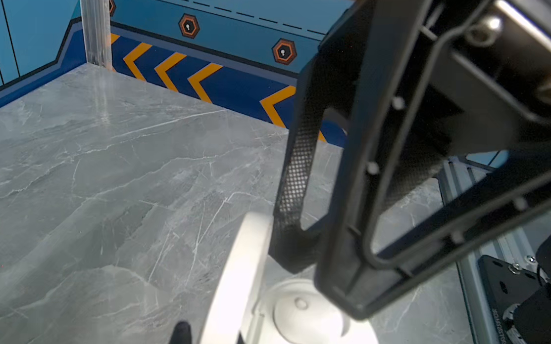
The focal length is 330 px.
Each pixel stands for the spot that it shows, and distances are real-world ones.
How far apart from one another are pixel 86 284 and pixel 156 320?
0.265 feet

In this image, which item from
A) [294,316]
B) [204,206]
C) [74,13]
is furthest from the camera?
[74,13]

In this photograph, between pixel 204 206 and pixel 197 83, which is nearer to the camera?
pixel 204 206

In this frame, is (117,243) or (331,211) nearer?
(331,211)

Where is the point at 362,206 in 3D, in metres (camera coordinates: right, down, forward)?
(0.020, 0.008, 0.091)

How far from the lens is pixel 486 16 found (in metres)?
0.084

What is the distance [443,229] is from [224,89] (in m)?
0.636

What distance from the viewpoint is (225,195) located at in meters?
0.460

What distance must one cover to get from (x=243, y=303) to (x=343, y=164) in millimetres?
42

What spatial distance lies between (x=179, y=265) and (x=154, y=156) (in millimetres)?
185

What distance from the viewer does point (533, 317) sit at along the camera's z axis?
38.9 cm

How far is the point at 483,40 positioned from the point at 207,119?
532 mm

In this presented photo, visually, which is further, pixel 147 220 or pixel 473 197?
pixel 147 220

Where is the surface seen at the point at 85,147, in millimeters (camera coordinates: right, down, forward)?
(-287, -34, 455)

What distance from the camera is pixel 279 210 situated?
132mm

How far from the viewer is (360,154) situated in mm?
88

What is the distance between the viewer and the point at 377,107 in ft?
0.279

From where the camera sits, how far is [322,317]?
114mm

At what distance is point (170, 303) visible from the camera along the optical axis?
329 millimetres

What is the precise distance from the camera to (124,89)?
59.6cm

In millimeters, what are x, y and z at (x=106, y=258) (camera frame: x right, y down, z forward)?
(-186, 90, 341)

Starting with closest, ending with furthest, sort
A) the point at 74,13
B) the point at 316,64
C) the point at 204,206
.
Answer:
the point at 316,64
the point at 204,206
the point at 74,13

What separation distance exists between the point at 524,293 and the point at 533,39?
464mm
